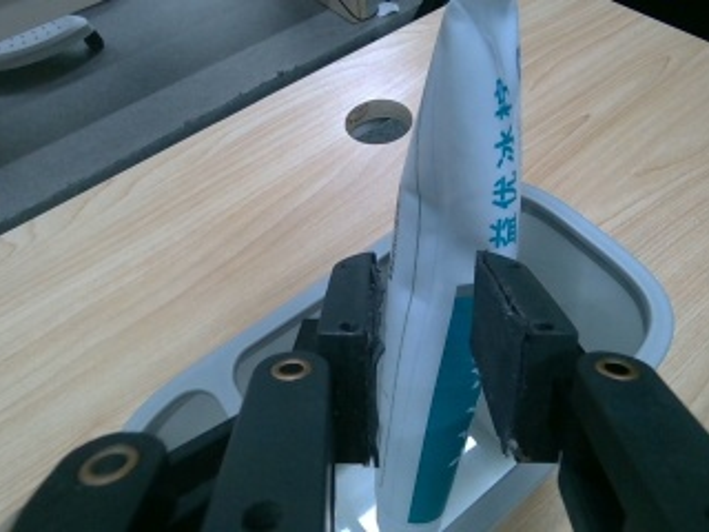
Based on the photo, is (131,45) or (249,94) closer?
(249,94)

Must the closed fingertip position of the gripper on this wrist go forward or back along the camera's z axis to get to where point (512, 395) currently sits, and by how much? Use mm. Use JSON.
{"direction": "back", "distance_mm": 38}

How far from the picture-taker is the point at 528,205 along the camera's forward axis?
0.154 meters

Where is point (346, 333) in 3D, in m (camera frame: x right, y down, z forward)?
(-0.001, 0.011, 0.075)

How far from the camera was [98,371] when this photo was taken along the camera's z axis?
26.5 cm

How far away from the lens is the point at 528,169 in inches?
12.08

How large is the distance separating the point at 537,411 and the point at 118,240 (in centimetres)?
30.5

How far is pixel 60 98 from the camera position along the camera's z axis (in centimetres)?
149.7

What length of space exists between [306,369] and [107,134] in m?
1.521

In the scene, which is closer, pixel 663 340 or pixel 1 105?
pixel 663 340

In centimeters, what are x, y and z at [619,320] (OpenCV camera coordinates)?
(7.9, 1.6, 13.9)

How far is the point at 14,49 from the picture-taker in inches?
58.14

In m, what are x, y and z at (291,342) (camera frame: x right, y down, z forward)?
(-0.018, 0.022, 0.141)

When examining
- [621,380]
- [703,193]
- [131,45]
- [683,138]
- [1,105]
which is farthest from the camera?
[131,45]

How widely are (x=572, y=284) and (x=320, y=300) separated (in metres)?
0.082

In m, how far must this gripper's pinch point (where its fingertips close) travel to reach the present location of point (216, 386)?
0.060

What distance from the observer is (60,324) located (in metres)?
0.285

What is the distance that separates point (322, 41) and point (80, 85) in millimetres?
762

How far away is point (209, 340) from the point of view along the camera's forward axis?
0.267m

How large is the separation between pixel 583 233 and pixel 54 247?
31.8cm

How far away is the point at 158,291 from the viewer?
0.290 m

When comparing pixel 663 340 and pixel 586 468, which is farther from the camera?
pixel 663 340

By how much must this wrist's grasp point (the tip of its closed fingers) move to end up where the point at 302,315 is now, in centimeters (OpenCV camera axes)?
(-3.0, 0.7, 2.7)

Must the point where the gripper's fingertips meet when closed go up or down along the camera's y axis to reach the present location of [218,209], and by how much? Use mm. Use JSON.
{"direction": "up", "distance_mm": 45}

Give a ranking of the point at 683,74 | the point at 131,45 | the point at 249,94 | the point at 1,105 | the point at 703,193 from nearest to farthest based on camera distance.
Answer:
the point at 703,193
the point at 683,74
the point at 249,94
the point at 1,105
the point at 131,45

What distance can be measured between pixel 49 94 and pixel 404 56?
1535 mm

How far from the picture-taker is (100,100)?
4.805 ft
